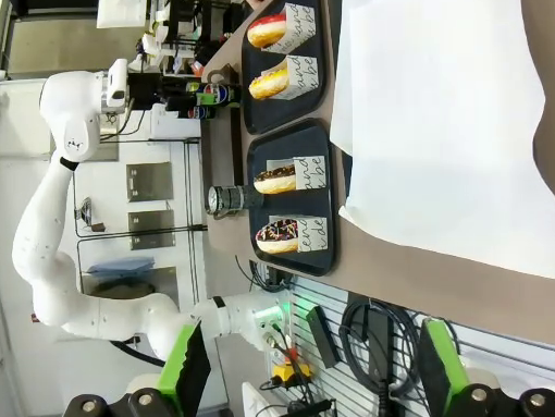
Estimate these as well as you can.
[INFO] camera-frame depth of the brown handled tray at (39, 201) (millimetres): not in the image
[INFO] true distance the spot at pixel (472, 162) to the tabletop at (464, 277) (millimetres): 127
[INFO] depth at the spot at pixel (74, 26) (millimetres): 3617
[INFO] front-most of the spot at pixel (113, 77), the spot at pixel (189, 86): spot at pixel (113, 77)
